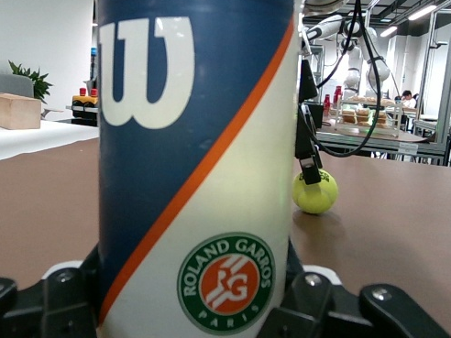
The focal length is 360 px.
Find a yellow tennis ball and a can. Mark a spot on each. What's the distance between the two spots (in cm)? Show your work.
Yellow tennis ball: pixel (314, 198), depth ≈ 50.2 cm
Can: pixel (198, 21), depth ≈ 9.0 cm
Offset in the image plane ≈ 19.2 cm
Depth offset = 50.2 - 9.0 = 41.2 cm
Straight-line distance = √(offset in the image plane² + depth offset²) = √(19.2² + 41.2²) = 45.5 cm
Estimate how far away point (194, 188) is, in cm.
9.5
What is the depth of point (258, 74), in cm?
9.6
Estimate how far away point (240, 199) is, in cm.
9.8
